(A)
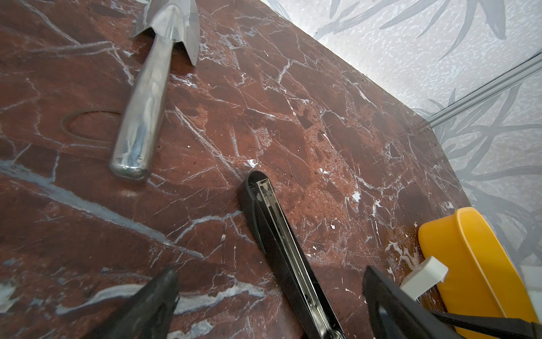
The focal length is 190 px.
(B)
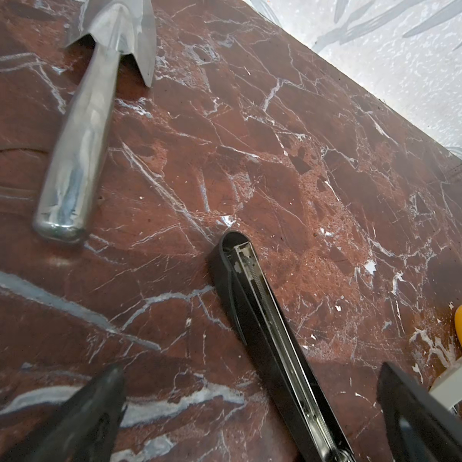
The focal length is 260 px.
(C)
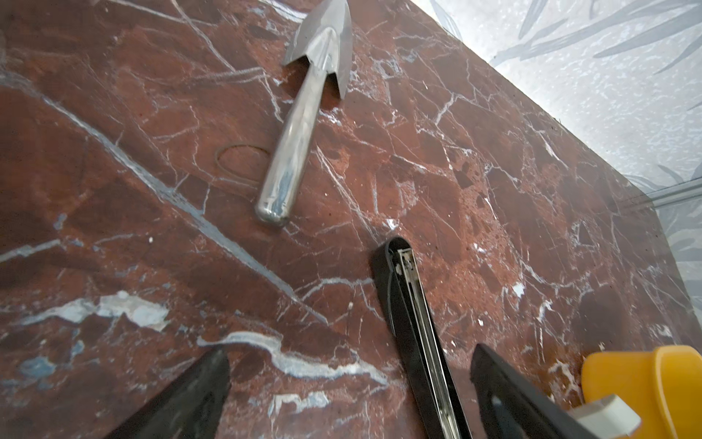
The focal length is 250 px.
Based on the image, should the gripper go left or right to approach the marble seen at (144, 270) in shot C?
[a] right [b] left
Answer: [b]
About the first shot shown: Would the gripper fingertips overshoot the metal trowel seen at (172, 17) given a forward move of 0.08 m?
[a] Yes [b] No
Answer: [b]
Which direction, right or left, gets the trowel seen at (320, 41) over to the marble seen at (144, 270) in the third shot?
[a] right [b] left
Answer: [b]
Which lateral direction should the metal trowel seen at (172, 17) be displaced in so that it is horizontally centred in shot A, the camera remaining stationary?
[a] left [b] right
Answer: [b]
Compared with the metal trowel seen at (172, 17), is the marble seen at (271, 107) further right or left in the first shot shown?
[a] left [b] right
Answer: [b]
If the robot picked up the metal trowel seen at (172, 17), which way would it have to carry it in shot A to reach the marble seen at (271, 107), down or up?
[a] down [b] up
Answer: [a]
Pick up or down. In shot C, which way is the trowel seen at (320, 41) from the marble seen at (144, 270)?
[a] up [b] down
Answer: [a]
